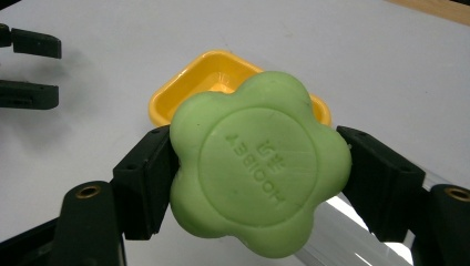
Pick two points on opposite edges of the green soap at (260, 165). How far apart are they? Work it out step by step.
True size ≈ 5.5 cm
Edge pixels: (181, 165), (350, 165)
Size in the image = 350 - 181 = 169 px
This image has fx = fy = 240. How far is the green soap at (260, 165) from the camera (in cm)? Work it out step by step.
Distance = focal length · true size / size in the image = 240 · 5.5 / 169 = 7.8 cm
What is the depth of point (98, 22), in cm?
31.9
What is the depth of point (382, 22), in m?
0.279
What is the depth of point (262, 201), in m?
0.072
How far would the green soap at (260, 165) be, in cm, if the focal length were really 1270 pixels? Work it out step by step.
Distance = focal length · true size / size in the image = 1270 · 5.5 / 169 = 41.3 cm
